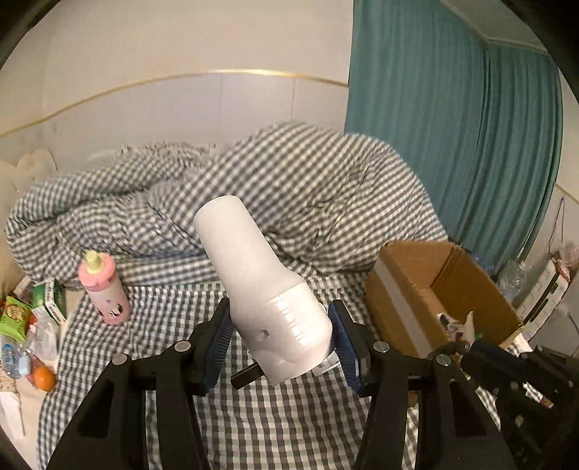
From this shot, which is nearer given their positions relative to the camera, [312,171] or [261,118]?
[312,171]

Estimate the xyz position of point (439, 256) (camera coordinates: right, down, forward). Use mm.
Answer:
(364, 20, 417)

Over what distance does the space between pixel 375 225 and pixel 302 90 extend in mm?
988

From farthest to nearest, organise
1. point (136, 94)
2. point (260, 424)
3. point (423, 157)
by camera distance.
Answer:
1. point (423, 157)
2. point (136, 94)
3. point (260, 424)

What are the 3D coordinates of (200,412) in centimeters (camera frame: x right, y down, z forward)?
(-11.8, 24.2, 24.7)

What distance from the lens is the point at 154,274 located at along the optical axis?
0.433 meters

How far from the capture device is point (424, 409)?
0.166 ft

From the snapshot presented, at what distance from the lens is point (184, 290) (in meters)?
0.457

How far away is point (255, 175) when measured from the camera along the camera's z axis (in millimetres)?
405

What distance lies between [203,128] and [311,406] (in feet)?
4.144

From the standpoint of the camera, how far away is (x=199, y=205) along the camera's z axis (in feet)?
1.292

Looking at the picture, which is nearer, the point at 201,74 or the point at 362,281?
the point at 362,281

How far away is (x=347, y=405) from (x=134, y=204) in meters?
0.567

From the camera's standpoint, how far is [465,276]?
0.368 metres

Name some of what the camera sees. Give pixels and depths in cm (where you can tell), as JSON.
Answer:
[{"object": "orange", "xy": [43, 377]}, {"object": "bunched checked duvet", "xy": [290, 187], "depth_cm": 42.6}, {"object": "pink bottle", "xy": [105, 293], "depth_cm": 31.1}]

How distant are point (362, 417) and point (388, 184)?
20.31 inches

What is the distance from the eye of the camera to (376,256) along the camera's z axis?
49.0cm

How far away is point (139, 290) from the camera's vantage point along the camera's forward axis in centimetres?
42.6
